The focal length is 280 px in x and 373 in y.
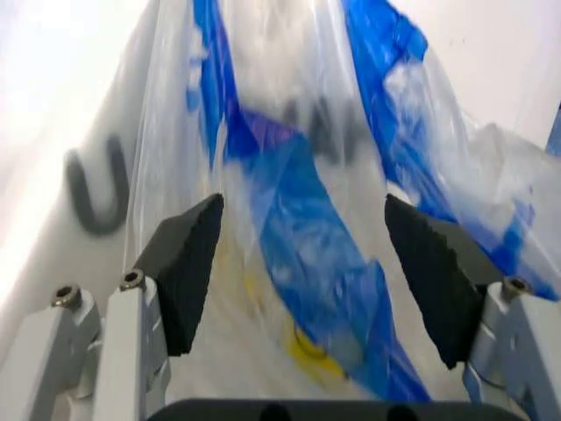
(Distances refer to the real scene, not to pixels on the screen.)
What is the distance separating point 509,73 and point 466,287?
36.2 centimetres

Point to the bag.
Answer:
(298,254)

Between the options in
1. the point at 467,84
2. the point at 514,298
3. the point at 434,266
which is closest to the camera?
the point at 514,298

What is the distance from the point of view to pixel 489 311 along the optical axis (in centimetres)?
8.2

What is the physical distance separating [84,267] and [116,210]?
0.078ft

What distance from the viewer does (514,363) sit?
7.5 centimetres

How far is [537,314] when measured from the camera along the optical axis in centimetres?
7.1

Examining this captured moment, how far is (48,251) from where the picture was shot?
0.119 metres

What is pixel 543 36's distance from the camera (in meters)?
0.352

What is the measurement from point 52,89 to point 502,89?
0.434 meters

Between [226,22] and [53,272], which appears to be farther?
[226,22]

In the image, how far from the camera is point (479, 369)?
0.087m

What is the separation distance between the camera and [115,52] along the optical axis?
0.504 feet

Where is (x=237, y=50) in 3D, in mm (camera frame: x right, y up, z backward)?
(-25, 73, -171)

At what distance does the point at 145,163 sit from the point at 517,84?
0.429m

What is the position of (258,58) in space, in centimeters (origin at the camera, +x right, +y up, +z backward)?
(-1.3, 7.3, -17.9)

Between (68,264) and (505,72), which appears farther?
(505,72)

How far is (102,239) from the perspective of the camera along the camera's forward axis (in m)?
0.135
